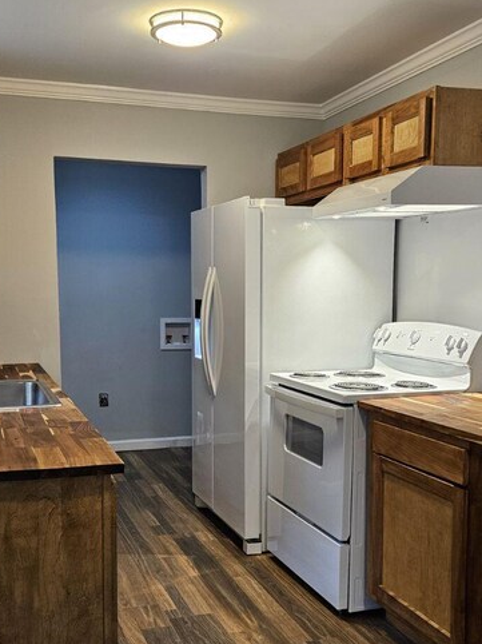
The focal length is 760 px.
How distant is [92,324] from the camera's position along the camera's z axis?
5.70 meters

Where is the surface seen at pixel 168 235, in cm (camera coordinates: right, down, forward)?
(-56, -66, 588)

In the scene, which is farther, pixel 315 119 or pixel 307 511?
pixel 315 119

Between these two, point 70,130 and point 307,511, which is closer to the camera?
point 307,511

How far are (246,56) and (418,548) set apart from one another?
236cm

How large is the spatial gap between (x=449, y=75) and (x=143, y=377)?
3269 mm

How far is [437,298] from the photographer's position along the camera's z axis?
3603 mm

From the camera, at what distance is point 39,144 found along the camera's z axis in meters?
4.12

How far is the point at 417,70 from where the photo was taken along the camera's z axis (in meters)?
3.70

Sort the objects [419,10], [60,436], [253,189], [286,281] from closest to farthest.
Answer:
[60,436]
[419,10]
[286,281]
[253,189]

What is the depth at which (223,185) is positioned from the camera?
4.51 m

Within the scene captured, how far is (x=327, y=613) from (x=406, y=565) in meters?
0.50

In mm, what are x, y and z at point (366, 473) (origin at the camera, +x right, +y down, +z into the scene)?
(491, 595, 2943)

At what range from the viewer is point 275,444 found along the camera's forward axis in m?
3.57

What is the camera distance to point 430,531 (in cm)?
252

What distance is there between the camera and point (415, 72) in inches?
147

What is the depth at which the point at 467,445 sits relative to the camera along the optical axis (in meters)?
2.33

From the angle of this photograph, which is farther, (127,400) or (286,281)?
(127,400)

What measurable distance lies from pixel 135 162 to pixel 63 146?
419mm

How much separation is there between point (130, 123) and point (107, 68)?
1.60 ft

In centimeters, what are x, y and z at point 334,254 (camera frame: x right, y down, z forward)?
(45, -32, 375)

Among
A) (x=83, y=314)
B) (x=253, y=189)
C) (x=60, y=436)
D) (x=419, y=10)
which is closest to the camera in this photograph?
(x=60, y=436)

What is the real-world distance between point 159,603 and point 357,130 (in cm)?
228
